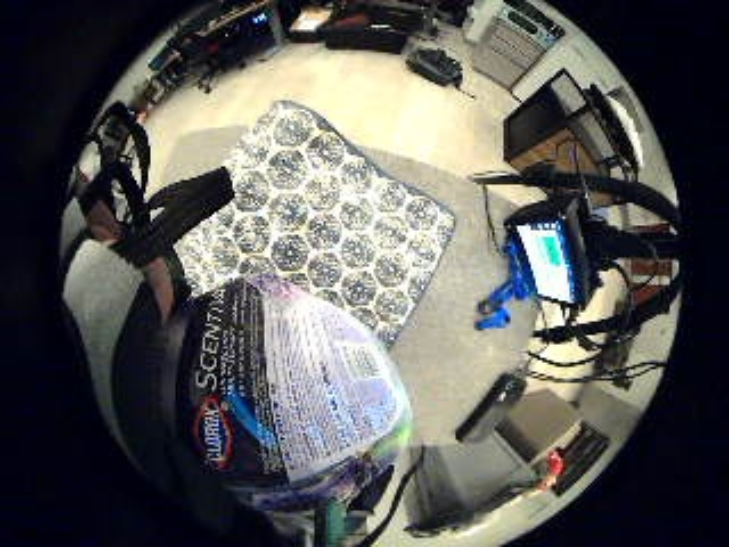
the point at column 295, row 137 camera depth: 129 mm
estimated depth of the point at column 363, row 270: 187 mm
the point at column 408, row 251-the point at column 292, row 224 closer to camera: The point at column 292, row 224
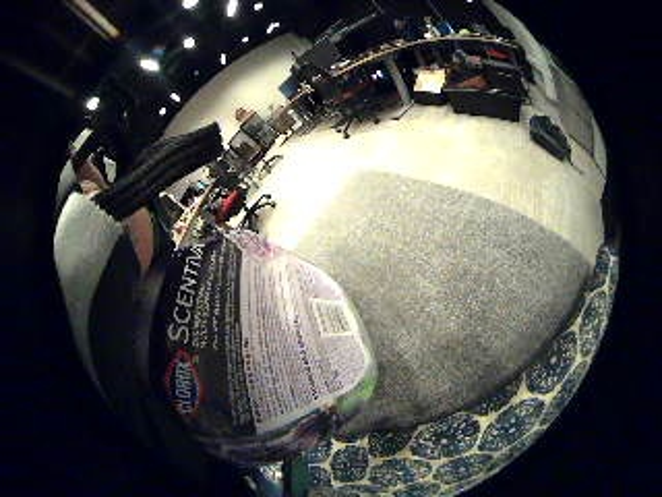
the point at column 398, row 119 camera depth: 1134 mm
